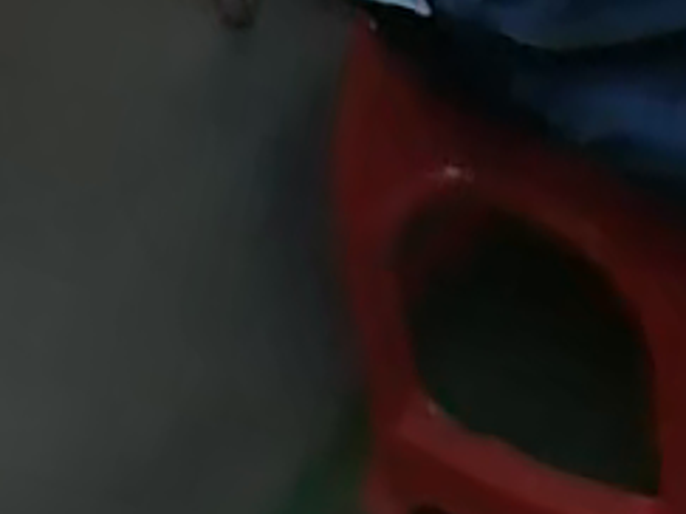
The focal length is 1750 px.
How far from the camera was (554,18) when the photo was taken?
0.770 metres

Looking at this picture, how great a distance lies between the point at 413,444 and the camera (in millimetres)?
1223

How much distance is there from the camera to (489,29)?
79.2 cm

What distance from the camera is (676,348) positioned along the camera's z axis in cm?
100.3
